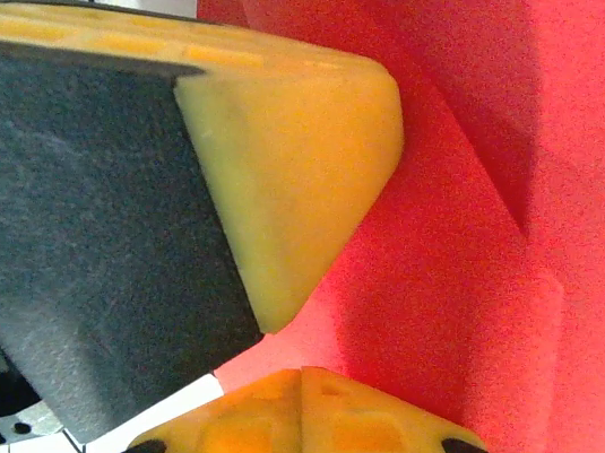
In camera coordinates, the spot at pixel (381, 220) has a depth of 86 millimetres.
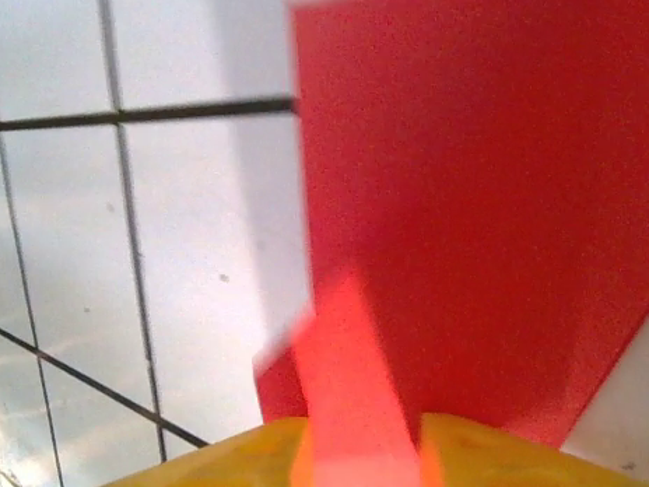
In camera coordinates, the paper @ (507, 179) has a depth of 83 millimetres.
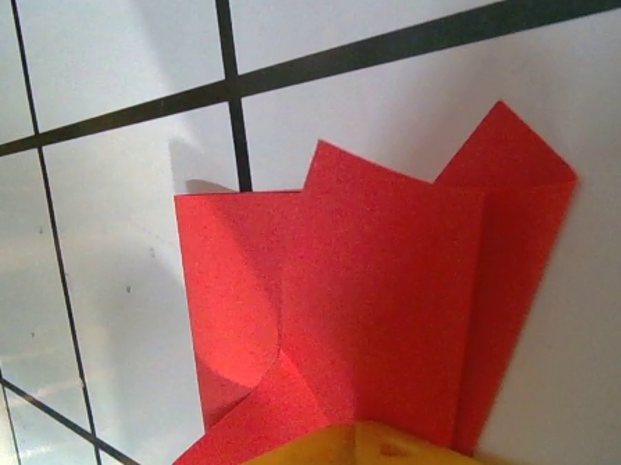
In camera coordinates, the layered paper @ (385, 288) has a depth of 81 millimetres.
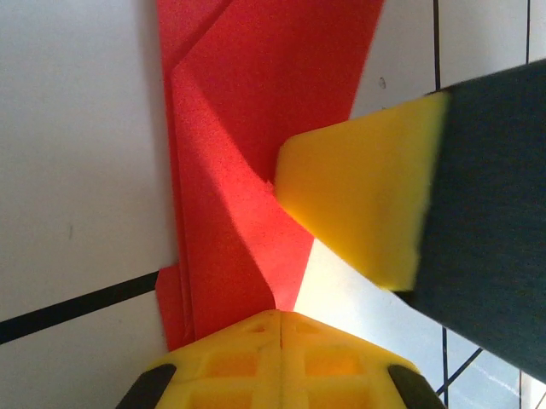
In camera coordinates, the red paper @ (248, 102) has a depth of 81 millimetres.
